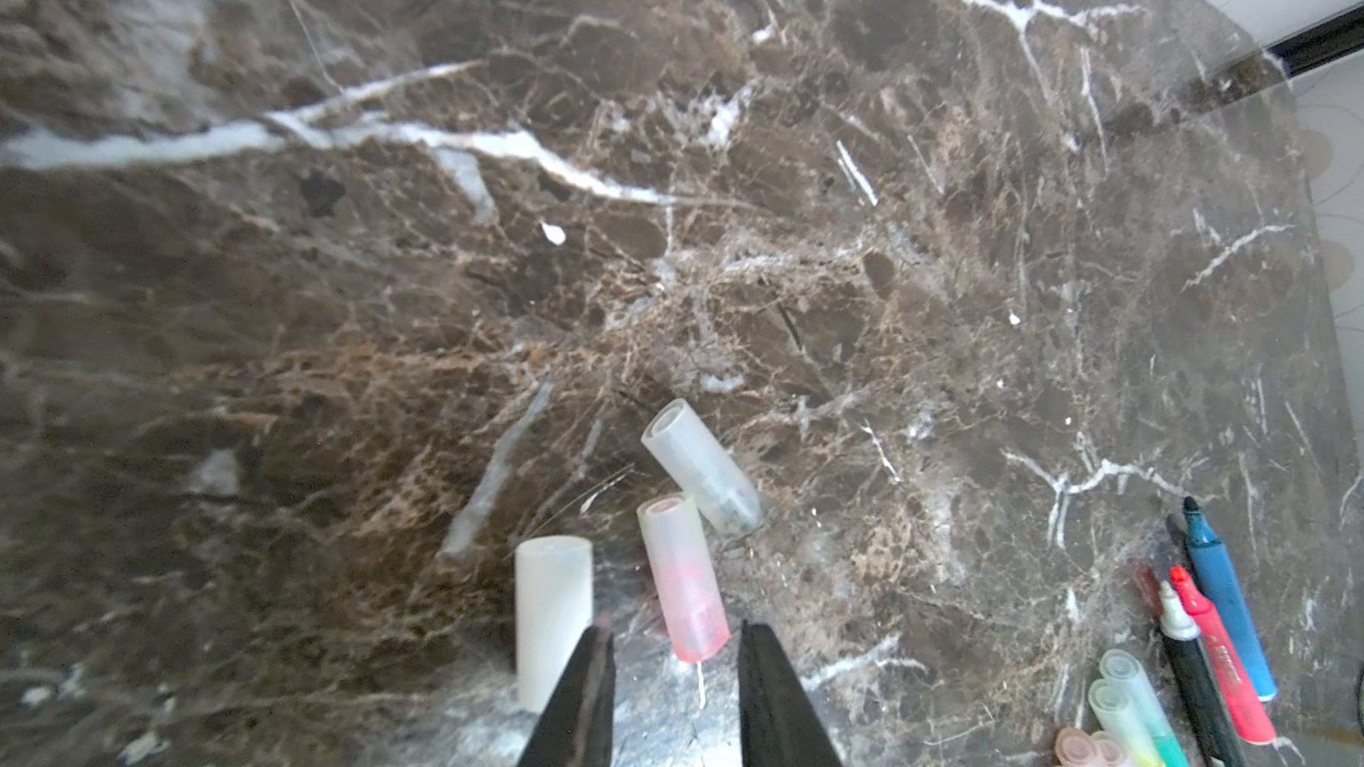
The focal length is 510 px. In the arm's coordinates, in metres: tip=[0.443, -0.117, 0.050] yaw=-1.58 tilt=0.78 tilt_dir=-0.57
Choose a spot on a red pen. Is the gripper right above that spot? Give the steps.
Red pen: pixel (1248, 713)
Going straight down, the gripper lands at: (608, 604)
Offset right in the image ≈ 0.367 m
Offset up in the image ≈ -0.097 m
Image right, in the arm's axes = (cos(yaw), sin(yaw)) = (cos(-1.58), sin(-1.58)) = (-0.009, -1.000)
Image up, in the arm's axes = (-sin(yaw), cos(yaw)) = (1.000, -0.009)
Move = offset right × image right + offset up × image up = 0.367 × (-0.009, -1.000) + (-0.097) × (1.000, -0.009) = (-0.100, -0.366) m
Target = tip + move = (0.443, -0.117) + (-0.100, -0.366) = (0.343, -0.483) m
Distance to move = √((-0.100)² + (-0.366)²) = 0.379 m
Lined up (within 0.02 m)? 0.379 ≥ 0.02, so no
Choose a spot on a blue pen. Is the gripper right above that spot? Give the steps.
Blue pen: pixel (1218, 579)
Going straight down, the gripper lands at: (608, 604)
Offset right in the image ≈ 0.349 m
Offset up in the image ≈ -0.029 m (measured in the arm's xy plane; from this camera angle, the point appears above the landing spot)
Image right, in the arm's axes = (cos(yaw), sin(yaw)) = (cos(-1.58), sin(-1.58)) = (-0.009, -1.000)
Image up, in the arm's axes = (-sin(yaw), cos(yaw)) = (1.000, -0.009)
Move = offset right × image right + offset up × image up = 0.349 × (-0.009, -1.000) + (-0.029) × (1.000, -0.009) = (-0.032, -0.349) m
Target = tip + move = (0.443, -0.117) + (-0.032, -0.349) = (0.411, -0.466) m
Distance to move = √((-0.032)² + (-0.349)²) = 0.350 m
Lined up (within 0.02 m)? 0.350 ≥ 0.02, so no
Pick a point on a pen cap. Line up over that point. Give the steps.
Pen cap: pixel (1112, 707)
Going straight down, the gripper lands at: (608, 604)
Offset right in the image ≈ 0.228 m
Offset up in the image ≈ -0.066 m
Image right, in the arm's axes = (cos(yaw), sin(yaw)) = (cos(-1.58), sin(-1.58)) = (-0.009, -1.000)
Image up, in the arm's axes = (-sin(yaw), cos(yaw)) = (1.000, -0.009)
Move = offset right × image right + offset up × image up = 0.228 × (-0.009, -1.000) + (-0.066) × (1.000, -0.009) = (-0.068, -0.227) m
Target = tip + move = (0.443, -0.117) + (-0.068, -0.227) = (0.375, -0.344) m
Distance to move = √((-0.068)² + (-0.227)²) = 0.237 m
Lined up before the move (within 0.02 m)? 0.237 ≥ 0.02, so no
